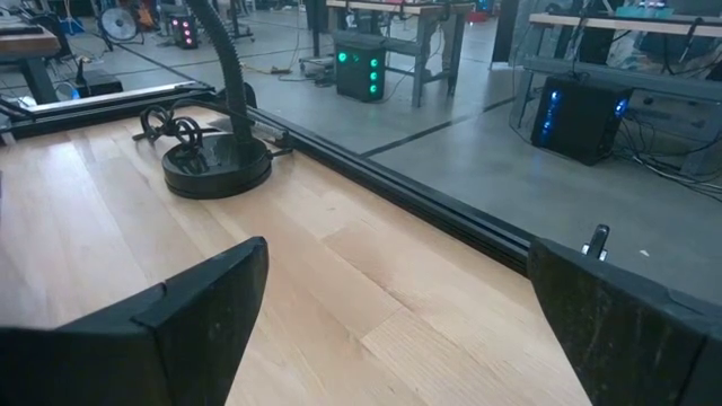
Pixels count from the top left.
Point (339, 82) is at a depth of 359 centimetres.
From the camera, point (207, 51) is more distant than point (276, 168) by 448 centimetres.
In this image, the depth of point (399, 99) is roughly 349 centimetres.
Looking through the camera, point (571, 146) is about 233 centimetres away.
Relative to the camera, point (226, 259) sits at a depth of 9 centimetres.
